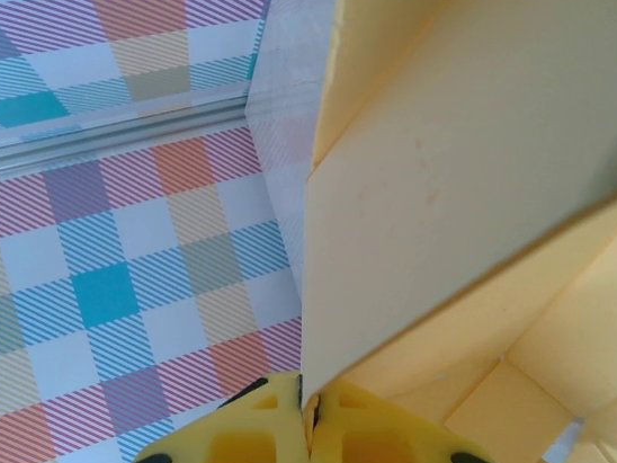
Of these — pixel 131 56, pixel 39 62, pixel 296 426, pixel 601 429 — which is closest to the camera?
pixel 296 426

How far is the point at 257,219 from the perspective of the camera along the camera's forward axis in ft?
2.523

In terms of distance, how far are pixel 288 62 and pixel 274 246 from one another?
386mm

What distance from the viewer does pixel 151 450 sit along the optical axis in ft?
0.203

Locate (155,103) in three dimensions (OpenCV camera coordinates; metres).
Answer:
(-0.232, -0.195, 0.670)

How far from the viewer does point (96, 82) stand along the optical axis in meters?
0.556

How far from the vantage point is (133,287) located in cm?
70.7

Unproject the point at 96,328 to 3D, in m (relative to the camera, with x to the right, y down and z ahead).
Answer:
(-0.335, 0.153, 0.687)

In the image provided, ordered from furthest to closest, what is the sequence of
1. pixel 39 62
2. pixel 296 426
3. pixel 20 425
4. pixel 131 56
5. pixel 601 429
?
pixel 20 425 > pixel 131 56 > pixel 39 62 > pixel 601 429 > pixel 296 426

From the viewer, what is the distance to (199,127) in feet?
2.460

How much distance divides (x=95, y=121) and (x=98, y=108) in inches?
1.64

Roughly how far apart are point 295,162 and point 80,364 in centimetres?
47.2

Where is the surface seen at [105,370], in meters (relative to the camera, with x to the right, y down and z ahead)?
(-0.320, 0.218, 0.684)

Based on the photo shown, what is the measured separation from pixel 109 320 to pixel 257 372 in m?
0.253

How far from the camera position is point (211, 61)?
1.935 feet

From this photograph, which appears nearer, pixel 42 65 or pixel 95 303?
pixel 42 65

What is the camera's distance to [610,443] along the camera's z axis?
6.99 inches

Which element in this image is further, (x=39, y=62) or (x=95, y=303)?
(x=95, y=303)

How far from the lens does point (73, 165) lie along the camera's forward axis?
2.313 feet

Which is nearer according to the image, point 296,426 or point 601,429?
point 296,426

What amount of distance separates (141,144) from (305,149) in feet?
1.275

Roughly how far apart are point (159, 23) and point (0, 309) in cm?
49.6

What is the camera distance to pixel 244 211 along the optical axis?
0.765m
